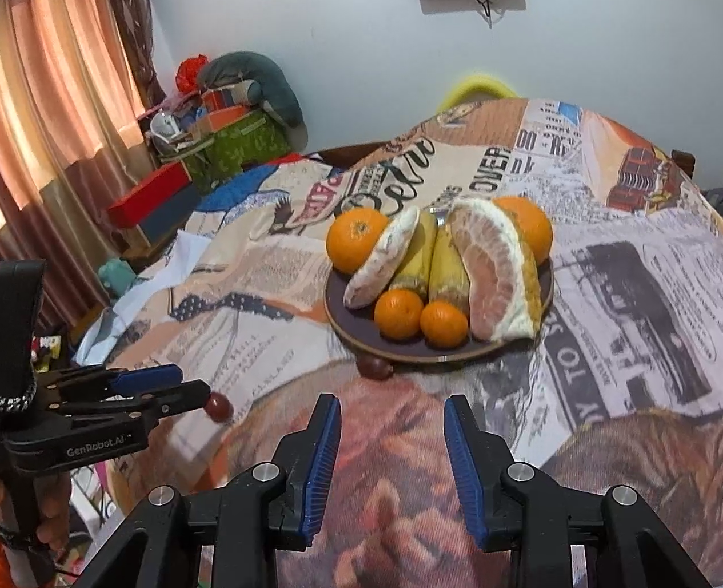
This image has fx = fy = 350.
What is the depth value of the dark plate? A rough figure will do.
The dark plate appears at a camera distance of 289 millimetres.
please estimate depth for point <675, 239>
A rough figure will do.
Point <675, 239> is at a depth of 262 millimetres.
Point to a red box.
<151, 202>
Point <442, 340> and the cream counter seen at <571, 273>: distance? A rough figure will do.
This image doesn't seem to have a cream counter in it.
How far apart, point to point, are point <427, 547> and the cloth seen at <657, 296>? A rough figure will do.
From point <427, 547> to the cloth seen at <657, 296> it is 262 millimetres.
